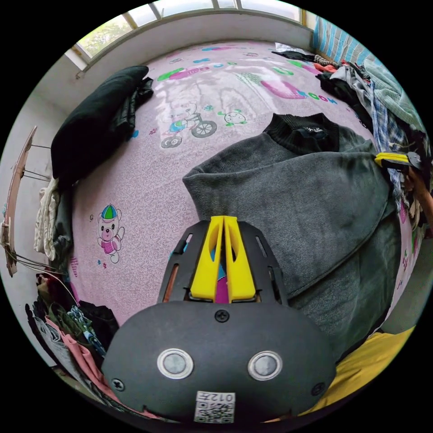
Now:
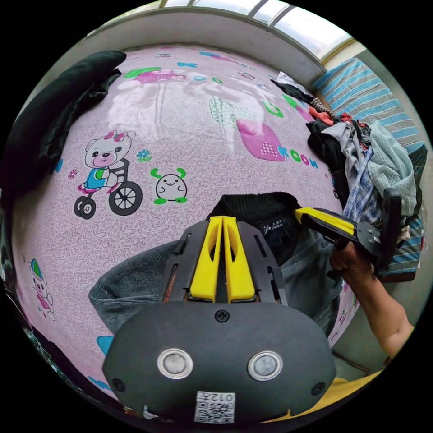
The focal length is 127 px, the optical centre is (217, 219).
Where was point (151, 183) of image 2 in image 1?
[220, 118]
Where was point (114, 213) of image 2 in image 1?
[197, 137]
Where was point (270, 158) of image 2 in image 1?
[294, 97]
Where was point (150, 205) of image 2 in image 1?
[224, 127]
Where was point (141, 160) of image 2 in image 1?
[208, 110]
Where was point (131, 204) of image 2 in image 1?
[209, 130]
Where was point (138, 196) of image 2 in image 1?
[213, 126]
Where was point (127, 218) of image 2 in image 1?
[208, 138]
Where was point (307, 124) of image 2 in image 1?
[316, 76]
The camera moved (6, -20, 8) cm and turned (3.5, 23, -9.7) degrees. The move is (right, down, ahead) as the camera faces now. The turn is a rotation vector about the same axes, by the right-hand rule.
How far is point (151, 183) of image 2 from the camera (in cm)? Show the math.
Same point in image 1: (220, 118)
Lens distortion: too large to triangulate
Estimated depth ≈ 21.2 cm
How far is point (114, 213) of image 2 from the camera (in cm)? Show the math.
Same point in image 1: (197, 137)
Lens distortion: too large to triangulate
Estimated depth ≈ 18.4 cm
